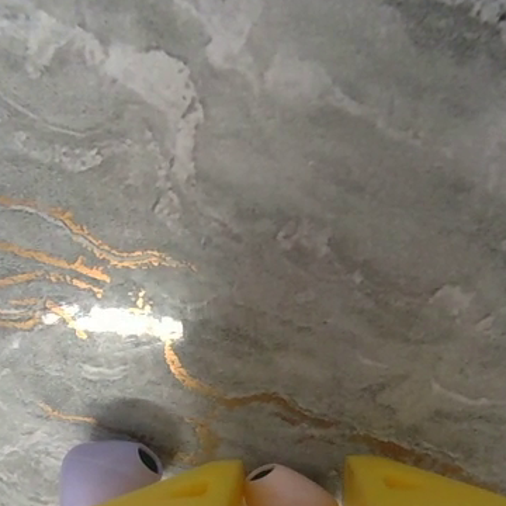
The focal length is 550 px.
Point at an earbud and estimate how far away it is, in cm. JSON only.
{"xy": [106, 470], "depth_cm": 8.8}
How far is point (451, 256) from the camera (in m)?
0.075
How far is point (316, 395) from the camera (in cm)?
8.7
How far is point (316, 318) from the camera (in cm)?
8.2
